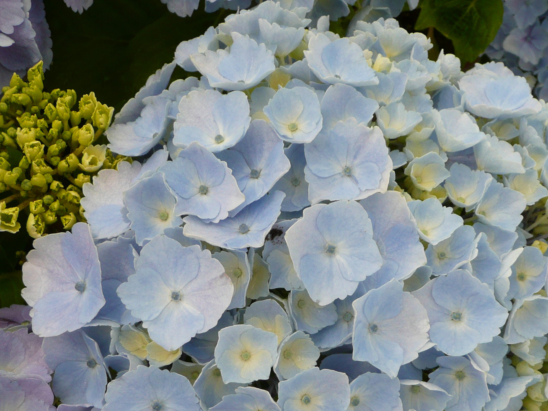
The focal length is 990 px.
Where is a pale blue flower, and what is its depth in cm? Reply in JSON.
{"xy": [176, 291], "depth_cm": 39.4}
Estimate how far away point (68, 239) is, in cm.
40.8
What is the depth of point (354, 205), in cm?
39.1
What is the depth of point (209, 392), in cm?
40.2
